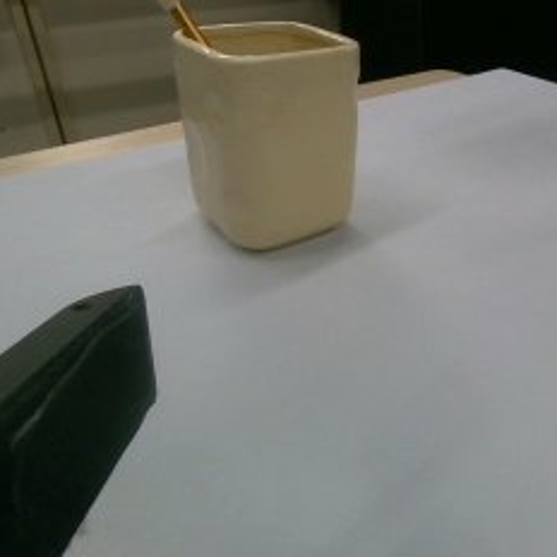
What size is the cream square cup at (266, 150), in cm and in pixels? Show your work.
True size ≈ 13.8 cm
Edge pixels: (266, 22), (266, 248)
Size in pixels = 248 − 22 = 226 px
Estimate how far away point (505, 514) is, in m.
0.18
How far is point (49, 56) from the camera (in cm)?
125.8
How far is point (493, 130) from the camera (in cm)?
48.8
